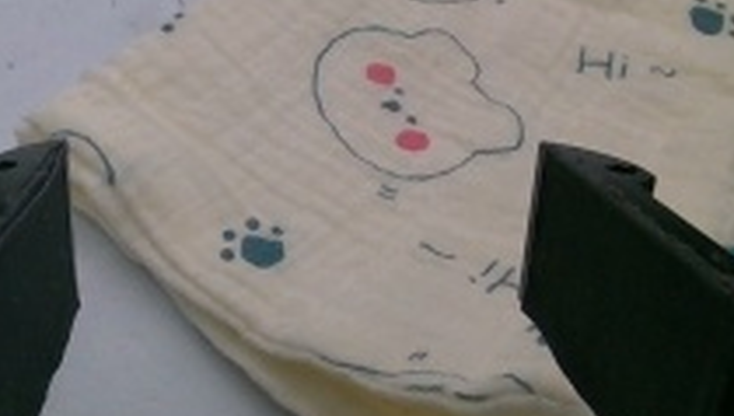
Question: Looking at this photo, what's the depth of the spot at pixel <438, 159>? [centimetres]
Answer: 20.1 centimetres.

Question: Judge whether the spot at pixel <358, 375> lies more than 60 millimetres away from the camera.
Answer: Yes.

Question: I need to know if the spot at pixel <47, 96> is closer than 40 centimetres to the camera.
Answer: Yes.

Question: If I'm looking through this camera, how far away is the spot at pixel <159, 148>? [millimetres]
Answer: Its depth is about 175 millimetres.

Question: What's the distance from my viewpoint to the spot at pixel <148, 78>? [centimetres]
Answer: Roughly 18.5 centimetres.

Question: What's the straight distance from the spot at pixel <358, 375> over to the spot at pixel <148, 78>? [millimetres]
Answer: Somewhere around 92 millimetres.

